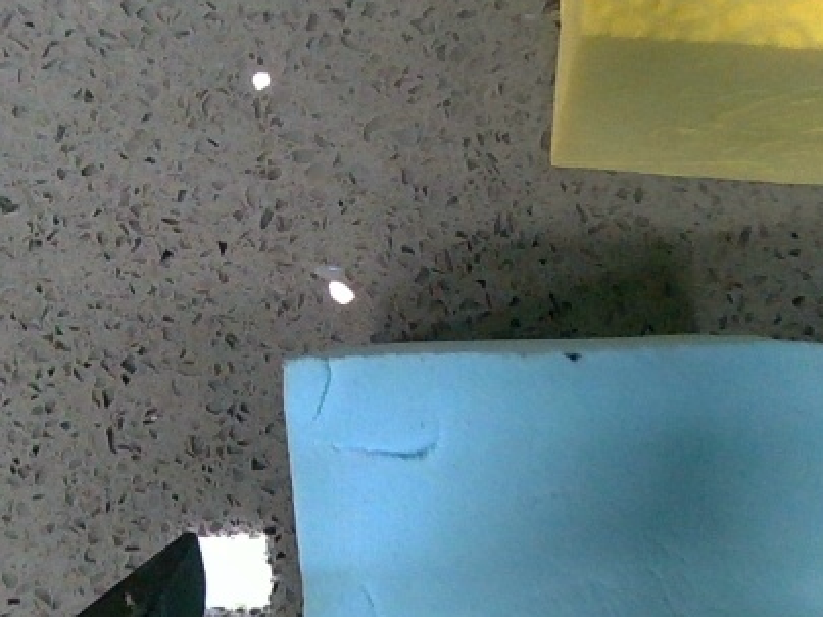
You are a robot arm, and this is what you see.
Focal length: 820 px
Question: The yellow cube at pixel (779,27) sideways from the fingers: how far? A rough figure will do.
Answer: right by 0.02 m

